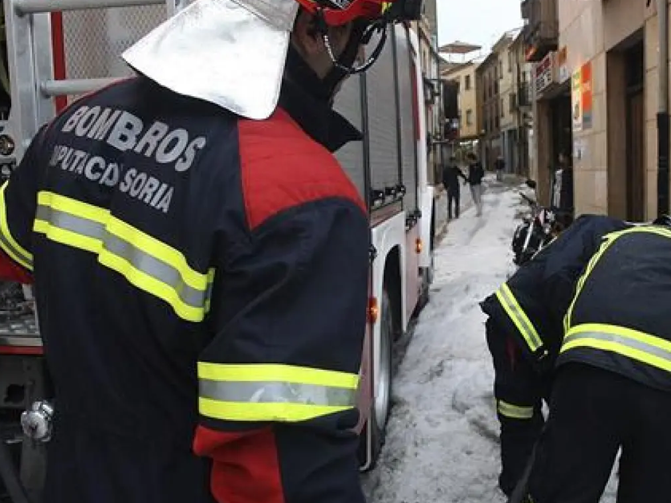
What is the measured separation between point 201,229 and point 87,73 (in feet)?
6.21

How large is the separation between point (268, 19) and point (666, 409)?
1810 mm

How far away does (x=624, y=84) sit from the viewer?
1182cm

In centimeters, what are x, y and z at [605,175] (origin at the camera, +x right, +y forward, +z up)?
(406, 1198, 114)

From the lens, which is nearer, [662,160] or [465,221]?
[662,160]

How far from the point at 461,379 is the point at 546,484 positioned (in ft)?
8.76

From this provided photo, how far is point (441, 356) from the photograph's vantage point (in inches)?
235

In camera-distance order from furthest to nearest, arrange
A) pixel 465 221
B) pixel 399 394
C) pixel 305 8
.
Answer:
1. pixel 465 221
2. pixel 399 394
3. pixel 305 8

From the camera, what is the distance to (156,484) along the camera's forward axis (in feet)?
4.22

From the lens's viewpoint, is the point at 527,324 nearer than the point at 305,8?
No

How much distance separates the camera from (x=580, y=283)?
2695 mm

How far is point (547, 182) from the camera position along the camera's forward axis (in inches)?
793

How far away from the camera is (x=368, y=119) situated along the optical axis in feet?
13.7

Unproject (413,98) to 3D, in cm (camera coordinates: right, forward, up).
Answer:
(64, 664, 125)

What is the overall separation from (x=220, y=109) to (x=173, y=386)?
43 cm

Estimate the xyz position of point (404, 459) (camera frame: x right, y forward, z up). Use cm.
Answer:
(36, 417, -107)

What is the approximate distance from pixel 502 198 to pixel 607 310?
22.6 m

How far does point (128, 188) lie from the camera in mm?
1270

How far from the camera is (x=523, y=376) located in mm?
3058

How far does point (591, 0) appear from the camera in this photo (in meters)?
12.9

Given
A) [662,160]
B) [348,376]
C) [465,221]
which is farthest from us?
[465,221]

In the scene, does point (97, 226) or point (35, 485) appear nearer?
point (97, 226)

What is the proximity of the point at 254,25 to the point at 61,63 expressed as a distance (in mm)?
1693
